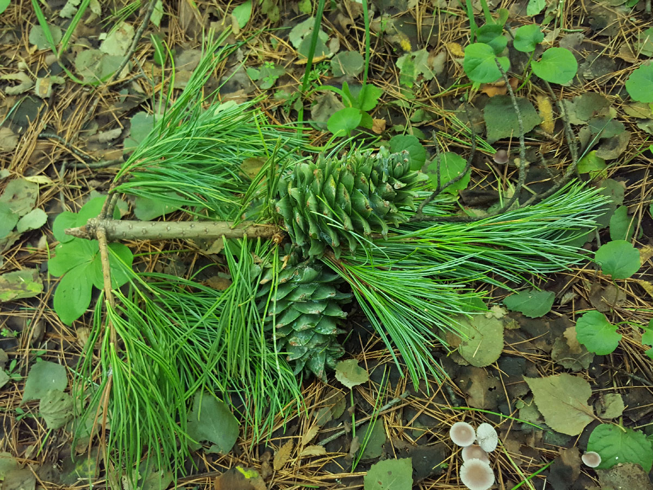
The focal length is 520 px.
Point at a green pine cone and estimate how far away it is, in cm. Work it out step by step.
Pixel: (345, 199)
Endpoints: (283, 220), (418, 176)
Apparent size = √((418 − 283)² + (220 − 176)²) = 142 px
True size ≈ 12.0 cm
Distance from the camera = focal length × true size ÷ apparent size = 520 × 12.0 ÷ 142 = 43.9 cm
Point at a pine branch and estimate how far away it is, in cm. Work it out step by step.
Pixel: (171, 229)
Endpoints: (65, 231), (281, 231)
Apparent size = 281 − 65 = 216 px
True size ≈ 19.9 cm
Distance from the camera = focal length × true size ÷ apparent size = 520 × 19.9 ÷ 216 = 47.9 cm
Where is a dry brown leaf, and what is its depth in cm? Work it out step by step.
Pixel: (546, 114)
Endpoints: (542, 95), (549, 134)
Apparent size = √((549 − 542)² + (134 − 95)²) = 40 px
True size ≈ 4.2 cm
Distance from the camera = focal length × true size ÷ apparent size = 520 × 4.2 ÷ 40 = 54.6 cm
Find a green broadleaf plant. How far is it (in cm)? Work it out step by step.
Pixel: (82, 263)
Endpoints: (69, 323), (94, 198)
Apparent size = √((94 − 69)² + (323 − 198)²) = 127 px
True size ≈ 12.6 cm
Distance from the camera = focal length × true size ÷ apparent size = 520 × 12.6 ÷ 127 = 51.6 cm
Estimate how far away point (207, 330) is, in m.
0.506
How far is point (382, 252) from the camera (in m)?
0.490
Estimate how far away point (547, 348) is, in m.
0.503
